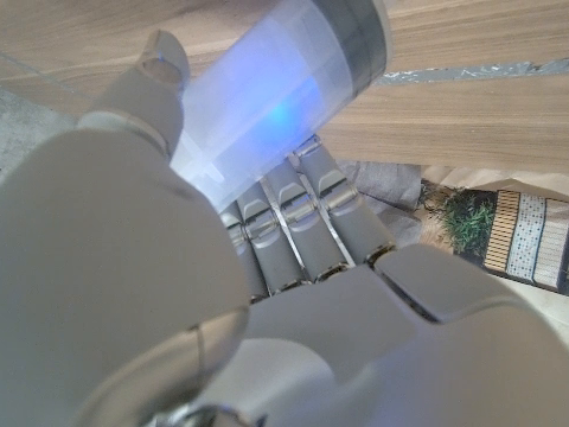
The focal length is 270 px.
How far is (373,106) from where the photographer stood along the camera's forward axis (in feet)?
1.056

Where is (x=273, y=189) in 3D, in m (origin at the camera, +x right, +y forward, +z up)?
(-0.005, 0.123, 0.010)

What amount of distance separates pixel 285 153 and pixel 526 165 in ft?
1.484

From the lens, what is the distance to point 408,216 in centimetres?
47.1

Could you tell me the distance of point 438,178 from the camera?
468mm

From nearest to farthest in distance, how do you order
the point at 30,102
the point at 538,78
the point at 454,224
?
the point at 538,78 < the point at 454,224 < the point at 30,102

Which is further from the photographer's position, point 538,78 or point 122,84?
point 538,78

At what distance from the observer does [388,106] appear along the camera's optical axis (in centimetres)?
31.5

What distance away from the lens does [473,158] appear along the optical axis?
410mm

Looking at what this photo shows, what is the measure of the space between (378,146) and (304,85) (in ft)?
1.232

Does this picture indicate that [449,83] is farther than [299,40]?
Yes

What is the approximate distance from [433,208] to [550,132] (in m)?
0.179

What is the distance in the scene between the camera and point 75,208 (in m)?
0.043

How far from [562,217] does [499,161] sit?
0.111 m

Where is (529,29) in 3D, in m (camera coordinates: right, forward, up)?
(0.168, 0.185, 0.116)

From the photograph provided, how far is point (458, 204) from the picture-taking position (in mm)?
441

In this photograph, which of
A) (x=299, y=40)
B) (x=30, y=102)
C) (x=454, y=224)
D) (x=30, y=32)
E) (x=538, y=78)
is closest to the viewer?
(x=299, y=40)

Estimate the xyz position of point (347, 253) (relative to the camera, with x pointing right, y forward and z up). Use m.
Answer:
(0.026, 0.107, -0.015)

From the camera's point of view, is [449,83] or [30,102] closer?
[449,83]

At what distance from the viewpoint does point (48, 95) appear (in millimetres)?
545

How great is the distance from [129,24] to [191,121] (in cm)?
24.5

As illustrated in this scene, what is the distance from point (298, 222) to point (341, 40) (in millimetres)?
65

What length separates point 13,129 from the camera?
0.588 m
